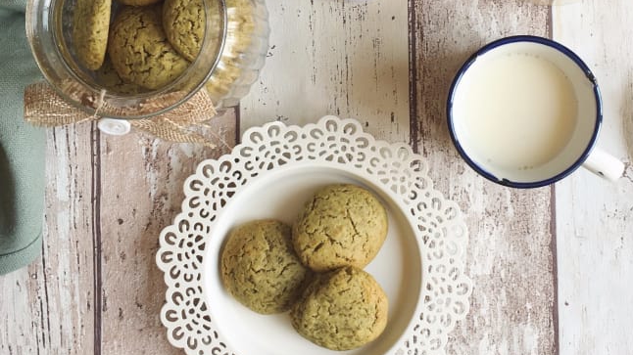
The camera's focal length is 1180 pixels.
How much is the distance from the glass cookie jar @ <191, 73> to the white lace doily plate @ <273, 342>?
Approx. 163 millimetres
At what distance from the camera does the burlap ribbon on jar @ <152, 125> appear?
Approx. 558 millimetres
